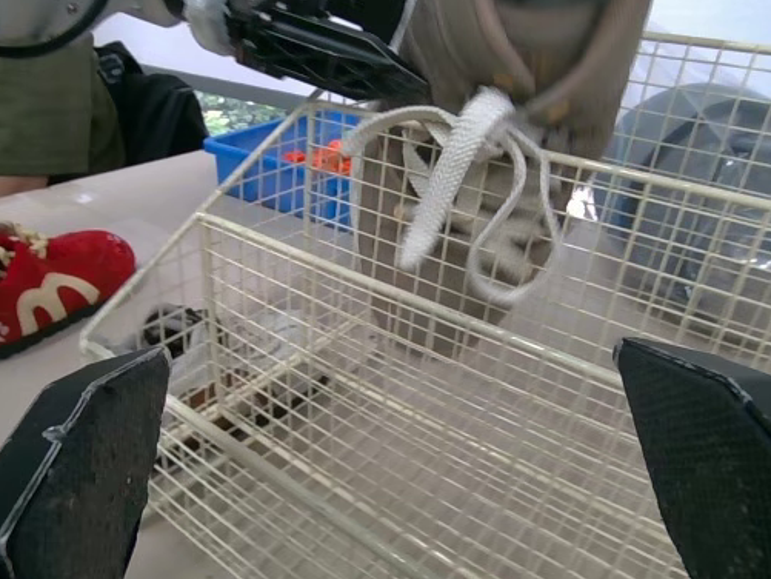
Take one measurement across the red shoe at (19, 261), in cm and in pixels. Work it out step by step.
True size: about 8.2 cm
Endpoints: (0, 223), (54, 332)
Apparent size = sqrt((54 - 0)^2 + (332 - 223)^2) = 122 px
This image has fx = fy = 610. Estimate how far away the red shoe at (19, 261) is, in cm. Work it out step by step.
Distance = focal length * true size / apparent size = 610 * 8.2 / 122 = 41.0 cm
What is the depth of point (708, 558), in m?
0.076
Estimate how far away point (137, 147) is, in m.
0.892
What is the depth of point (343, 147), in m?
0.266
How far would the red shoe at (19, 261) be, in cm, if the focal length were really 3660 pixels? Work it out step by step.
Distance = focal length * true size / apparent size = 3660 * 8.2 / 122 = 246.0 cm
